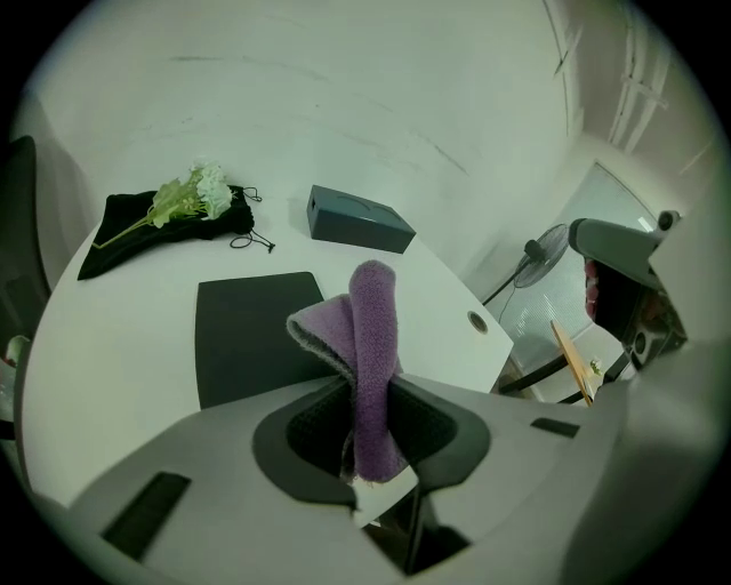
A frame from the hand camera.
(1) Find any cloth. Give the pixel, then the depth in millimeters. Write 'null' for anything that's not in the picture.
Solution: (x=374, y=355), 94mm
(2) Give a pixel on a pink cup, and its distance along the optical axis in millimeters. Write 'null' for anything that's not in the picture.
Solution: null
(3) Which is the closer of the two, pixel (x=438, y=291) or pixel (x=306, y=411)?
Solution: pixel (x=306, y=411)
